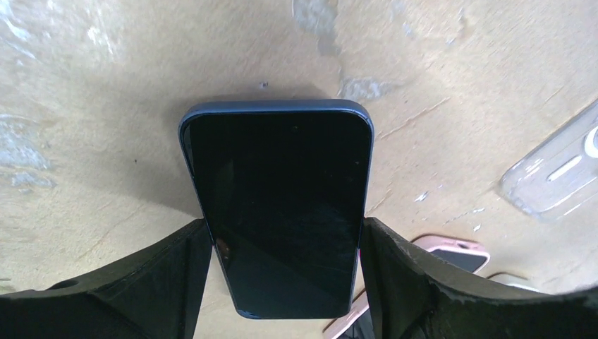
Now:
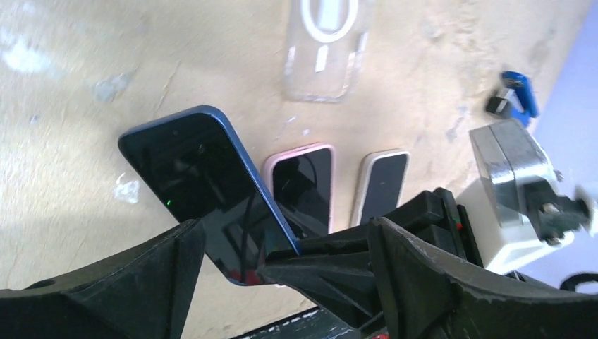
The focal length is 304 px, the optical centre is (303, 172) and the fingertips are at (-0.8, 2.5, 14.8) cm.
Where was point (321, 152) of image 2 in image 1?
[475, 257]
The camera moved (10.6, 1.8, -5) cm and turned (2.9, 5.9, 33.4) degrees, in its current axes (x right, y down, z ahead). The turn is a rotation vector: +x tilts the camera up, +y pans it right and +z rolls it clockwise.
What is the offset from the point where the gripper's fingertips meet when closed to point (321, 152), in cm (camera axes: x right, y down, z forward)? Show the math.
In image 1: (475, 257)
Lens distortion: small
With the camera's turn undone = (475, 257) rotated by (-2.9, -5.9, -33.4) degrees = (459, 172)
Shift in x = 459 - 321 = 138 px
Pixels from centre = 459 - 303 = 156 px
Depth = (focal length × move right - pixels from centre × move ahead) / shift = (304 × 10.6 - 156 × (-5)) / 138 = (3222.4 - (-780)) / 138 = 4002.4 / 138 = 29.0 cm
Right of the camera = (x - centre x) × depth / focal length = (321 - 303) × 29.0 / 304 = 1.7 cm
Down from the camera = (y - centre y) × depth / focal length = (152 - 172) × 29.0 / 304 = -1.9 cm
Offset = (right, down, depth) - fingertips = (1.7, -1.9, 29.0) - (-0.8, 2.5, 14.8) = (2.5, -4.4, 14.2) cm
Between the fingers? no
